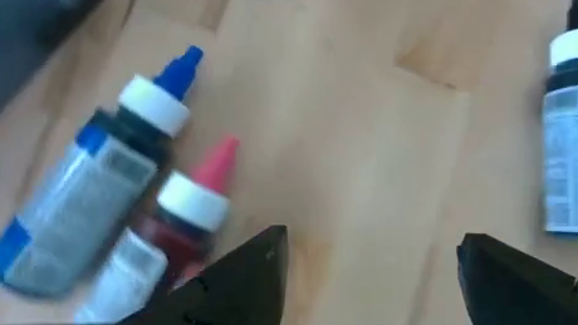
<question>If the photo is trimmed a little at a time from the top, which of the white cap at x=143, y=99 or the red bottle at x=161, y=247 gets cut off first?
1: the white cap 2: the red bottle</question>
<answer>1</answer>
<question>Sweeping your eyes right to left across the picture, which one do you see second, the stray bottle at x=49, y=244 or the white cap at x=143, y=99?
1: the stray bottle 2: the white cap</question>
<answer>1</answer>
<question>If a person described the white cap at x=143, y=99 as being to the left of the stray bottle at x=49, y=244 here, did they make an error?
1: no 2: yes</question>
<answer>2</answer>
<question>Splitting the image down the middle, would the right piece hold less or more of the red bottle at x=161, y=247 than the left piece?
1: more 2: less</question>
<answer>2</answer>
